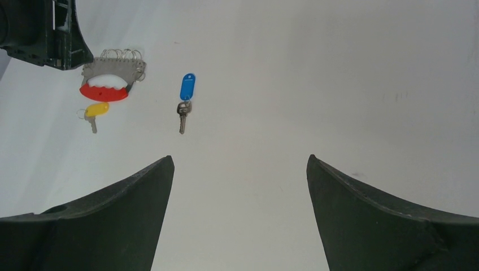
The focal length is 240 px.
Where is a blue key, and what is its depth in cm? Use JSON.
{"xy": [188, 79], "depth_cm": 40.1}
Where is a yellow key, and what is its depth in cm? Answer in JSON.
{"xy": [97, 109], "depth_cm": 44.0}
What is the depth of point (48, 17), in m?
0.297
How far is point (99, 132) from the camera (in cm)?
42.5
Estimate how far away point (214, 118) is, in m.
0.368
